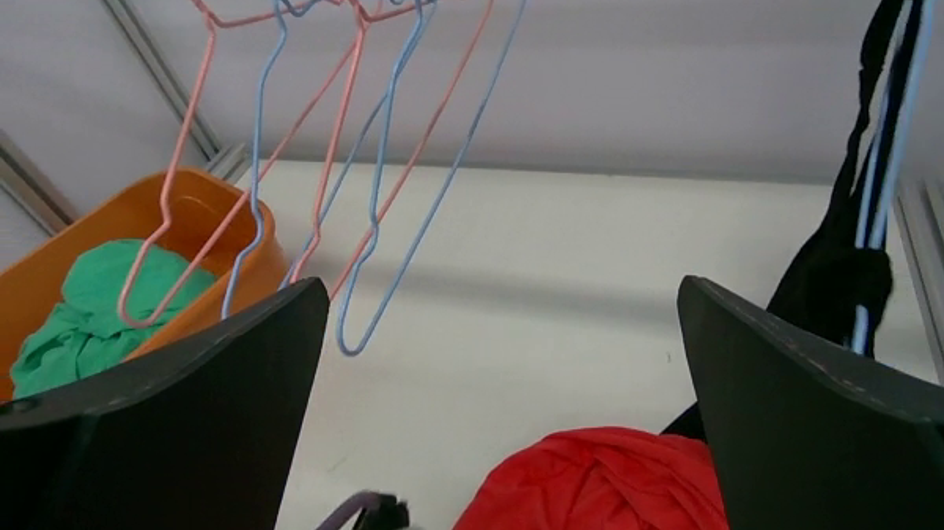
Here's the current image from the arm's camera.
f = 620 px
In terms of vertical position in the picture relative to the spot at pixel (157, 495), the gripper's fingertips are further up.
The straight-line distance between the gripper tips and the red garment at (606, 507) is 44.0 centimeters.
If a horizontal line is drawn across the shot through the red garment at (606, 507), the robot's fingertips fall above it.
